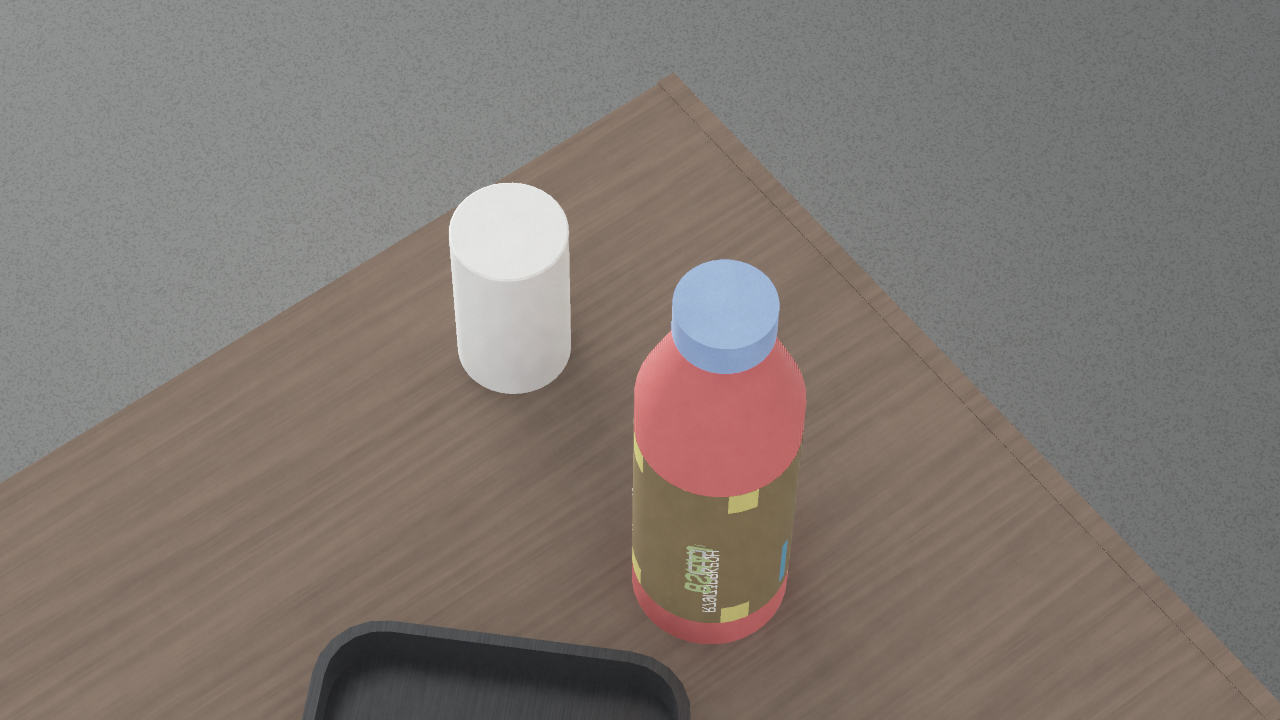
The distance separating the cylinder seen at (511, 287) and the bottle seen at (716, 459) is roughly 0.122 metres.
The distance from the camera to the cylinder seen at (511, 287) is 0.953 metres.
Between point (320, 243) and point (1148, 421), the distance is 0.541 metres.
